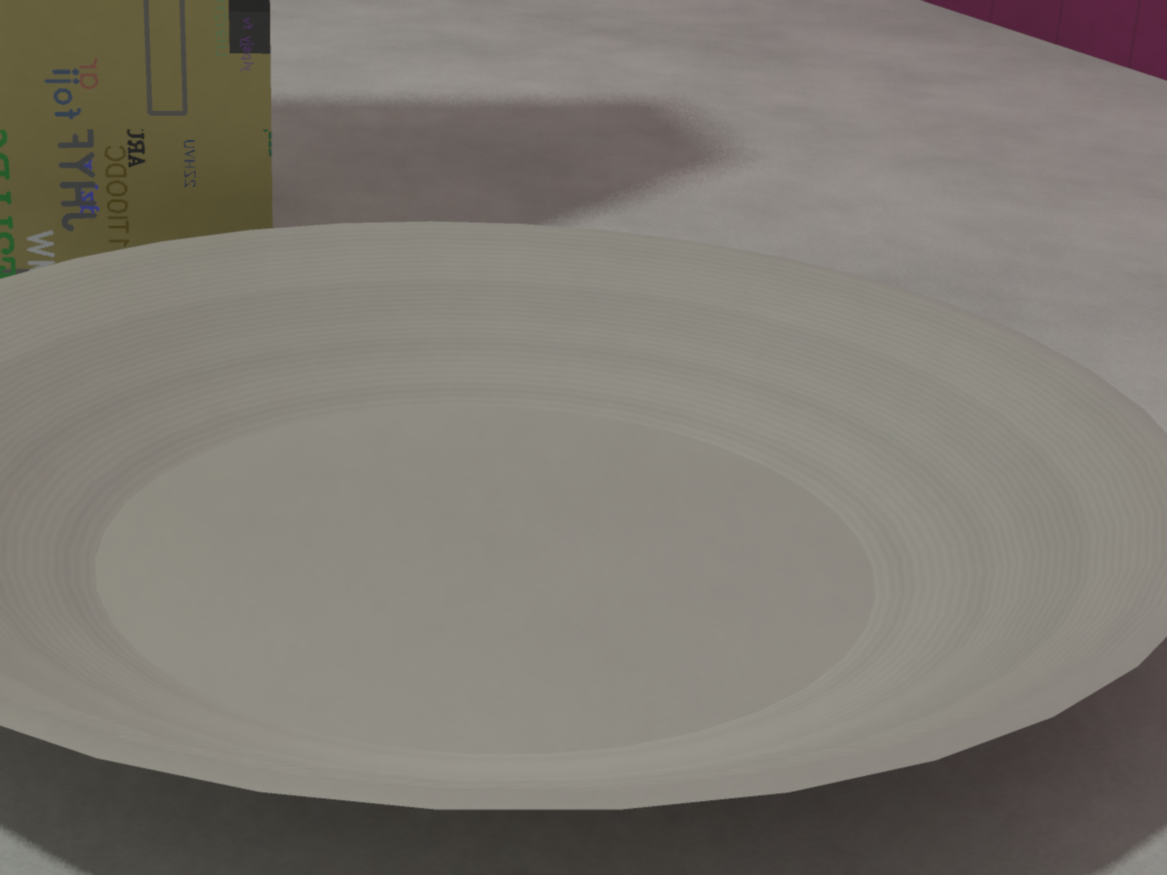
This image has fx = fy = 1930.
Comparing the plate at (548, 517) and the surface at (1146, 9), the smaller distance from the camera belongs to the plate at (548, 517).
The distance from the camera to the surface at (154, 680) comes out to 23 centimeters.
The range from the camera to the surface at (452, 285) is 34 centimeters.
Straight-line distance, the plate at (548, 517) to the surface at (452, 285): 7 centimeters.
